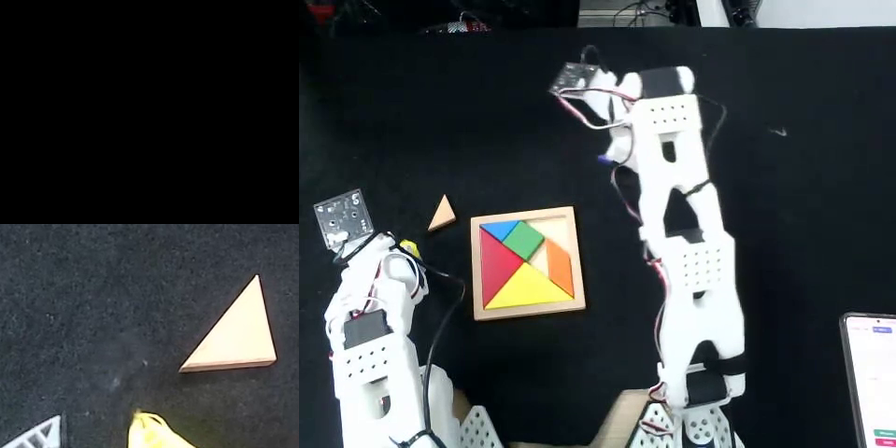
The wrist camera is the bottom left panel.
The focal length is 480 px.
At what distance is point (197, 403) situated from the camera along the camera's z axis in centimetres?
17.8

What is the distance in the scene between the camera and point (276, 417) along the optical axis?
0.180m

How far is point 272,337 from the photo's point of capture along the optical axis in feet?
0.625

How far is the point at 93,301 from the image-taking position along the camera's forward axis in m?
0.184

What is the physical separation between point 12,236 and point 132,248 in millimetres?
48

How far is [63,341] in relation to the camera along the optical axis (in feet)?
0.580

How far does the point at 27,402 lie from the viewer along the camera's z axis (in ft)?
0.549

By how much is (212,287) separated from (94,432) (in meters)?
0.073

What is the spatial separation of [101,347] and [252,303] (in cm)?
5.8

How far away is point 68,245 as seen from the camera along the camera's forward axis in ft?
0.623

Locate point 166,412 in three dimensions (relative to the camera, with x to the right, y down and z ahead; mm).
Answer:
(6, 27, 175)

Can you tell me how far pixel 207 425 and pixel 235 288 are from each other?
0.056 meters

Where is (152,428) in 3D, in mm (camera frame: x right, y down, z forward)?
(1, 25, 128)

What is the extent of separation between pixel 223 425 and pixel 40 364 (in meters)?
0.069

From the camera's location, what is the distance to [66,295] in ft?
0.599

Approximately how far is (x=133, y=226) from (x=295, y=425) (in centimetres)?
9.7

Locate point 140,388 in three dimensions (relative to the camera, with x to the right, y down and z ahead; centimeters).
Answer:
(-0.3, 1.9, 17.6)

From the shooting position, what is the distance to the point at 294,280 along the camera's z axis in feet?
0.656
